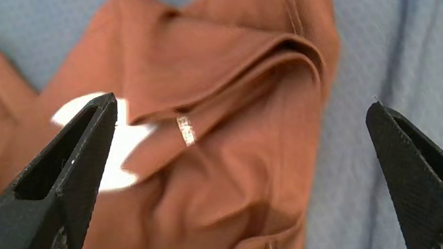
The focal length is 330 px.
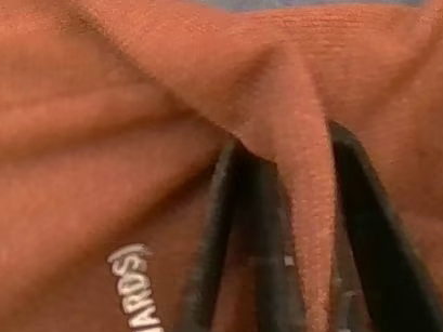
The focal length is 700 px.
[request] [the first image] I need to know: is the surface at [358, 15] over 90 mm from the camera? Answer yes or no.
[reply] Yes.
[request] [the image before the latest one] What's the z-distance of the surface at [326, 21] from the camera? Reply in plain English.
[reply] The z-distance from the camera to the surface at [326, 21] is 179 mm.
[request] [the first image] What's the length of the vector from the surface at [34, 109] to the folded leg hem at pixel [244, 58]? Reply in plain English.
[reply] The surface at [34, 109] and the folded leg hem at pixel [244, 58] sit about 146 mm from each other.
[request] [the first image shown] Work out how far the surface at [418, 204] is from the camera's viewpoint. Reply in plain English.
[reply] The camera is separated from the surface at [418, 204] by 89 mm.
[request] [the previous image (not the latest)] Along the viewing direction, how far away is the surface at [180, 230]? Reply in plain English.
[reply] The camera depth at the surface at [180, 230] is 197 mm.
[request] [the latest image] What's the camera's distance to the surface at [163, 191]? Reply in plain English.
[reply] The distance from the camera to the surface at [163, 191] is 124 mm.
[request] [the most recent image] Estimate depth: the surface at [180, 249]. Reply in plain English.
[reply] From where the picture was taken, the surface at [180, 249] is about 123 mm away.
